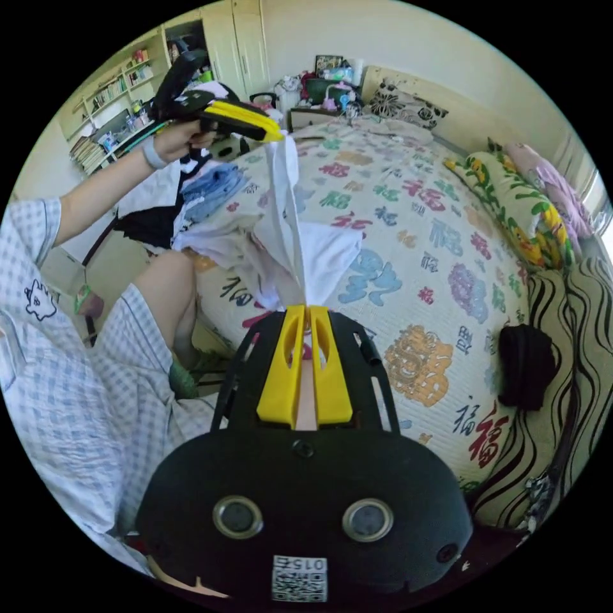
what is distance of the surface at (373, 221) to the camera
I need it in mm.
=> About 491 millimetres.
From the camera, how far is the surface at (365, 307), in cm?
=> 40.5 centimetres, roughly.
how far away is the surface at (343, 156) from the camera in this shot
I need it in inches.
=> Roughly 25.9 inches from the viewpoint.
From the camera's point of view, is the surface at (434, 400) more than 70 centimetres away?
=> No
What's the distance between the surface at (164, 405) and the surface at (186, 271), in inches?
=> Roughly 12.8 inches in a straight line.
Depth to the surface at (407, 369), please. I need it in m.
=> The surface at (407, 369) sits about 0.357 metres away.
